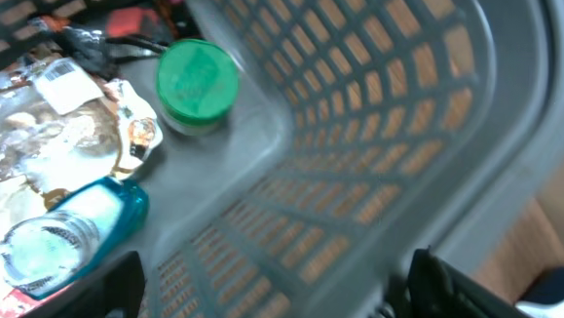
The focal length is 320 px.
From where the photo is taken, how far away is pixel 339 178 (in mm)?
203

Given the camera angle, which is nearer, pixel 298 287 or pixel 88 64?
pixel 298 287

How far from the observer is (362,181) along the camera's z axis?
7.04 inches

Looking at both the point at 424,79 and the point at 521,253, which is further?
the point at 521,253

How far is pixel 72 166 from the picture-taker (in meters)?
0.27

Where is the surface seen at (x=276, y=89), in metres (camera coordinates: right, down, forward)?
(-0.007, -0.077, 0.349)

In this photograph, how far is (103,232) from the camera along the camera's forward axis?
16.7 cm

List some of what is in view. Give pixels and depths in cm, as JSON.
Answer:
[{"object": "green-lidded jar", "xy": [197, 82], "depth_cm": 24.8}]

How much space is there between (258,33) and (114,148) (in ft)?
0.57

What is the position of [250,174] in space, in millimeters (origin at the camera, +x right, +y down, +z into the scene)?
(-33, 16, 336)

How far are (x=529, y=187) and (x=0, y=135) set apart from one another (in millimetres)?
348

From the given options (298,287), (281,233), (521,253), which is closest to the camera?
(298,287)

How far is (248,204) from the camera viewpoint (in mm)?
281

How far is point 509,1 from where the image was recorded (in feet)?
0.48

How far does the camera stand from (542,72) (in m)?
0.14

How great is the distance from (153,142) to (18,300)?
0.16m

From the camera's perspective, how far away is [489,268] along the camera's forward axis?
48.2 centimetres

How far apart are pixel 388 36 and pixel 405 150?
8.3 centimetres
